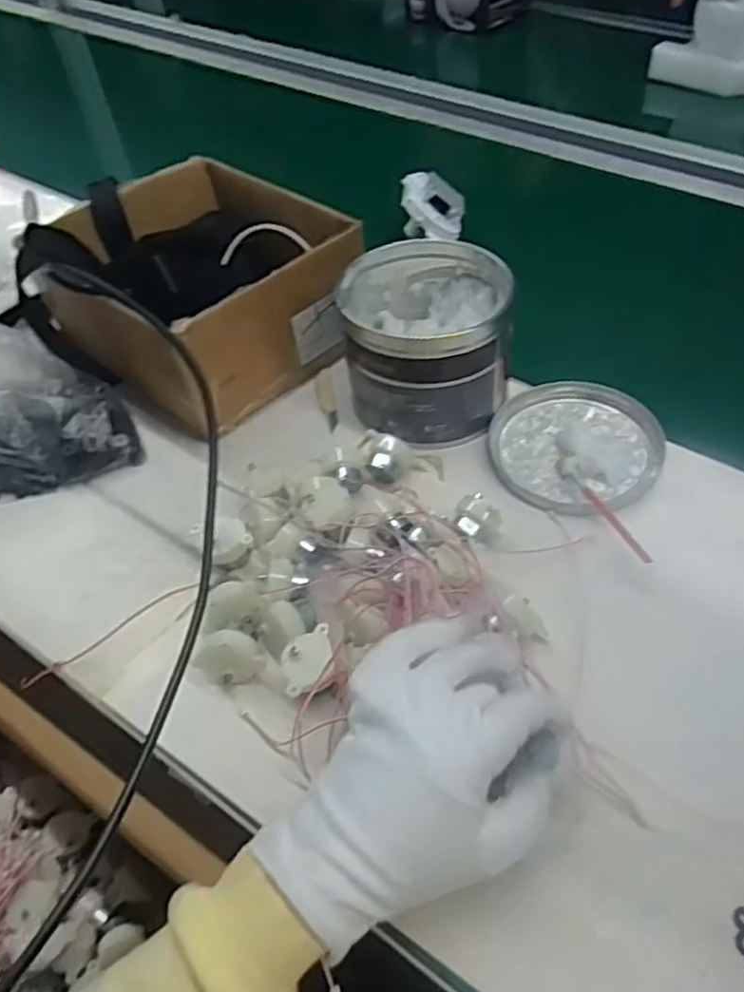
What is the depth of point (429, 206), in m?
0.69
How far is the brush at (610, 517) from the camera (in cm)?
48.4
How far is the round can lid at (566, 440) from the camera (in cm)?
52.9
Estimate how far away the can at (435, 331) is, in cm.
52.5
